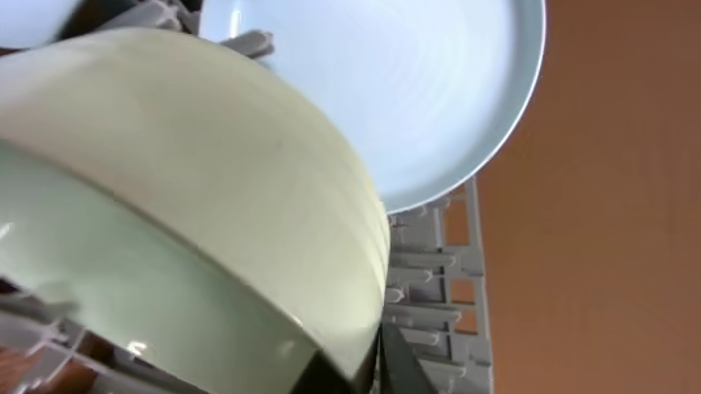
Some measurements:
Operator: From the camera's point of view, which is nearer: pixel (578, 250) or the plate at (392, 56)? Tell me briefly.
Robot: Going with the plate at (392, 56).
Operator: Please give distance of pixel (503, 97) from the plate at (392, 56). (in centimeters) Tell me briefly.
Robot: Best guess: 6.6 cm.
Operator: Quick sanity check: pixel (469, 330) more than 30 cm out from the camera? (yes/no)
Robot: yes
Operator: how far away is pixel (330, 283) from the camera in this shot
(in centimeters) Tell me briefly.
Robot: Looks like 7.4 cm.
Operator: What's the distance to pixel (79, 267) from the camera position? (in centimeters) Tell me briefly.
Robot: Looks like 13.1 cm.
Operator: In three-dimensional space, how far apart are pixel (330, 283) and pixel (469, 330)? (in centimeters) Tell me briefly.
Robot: They're about 38.9 cm apart.
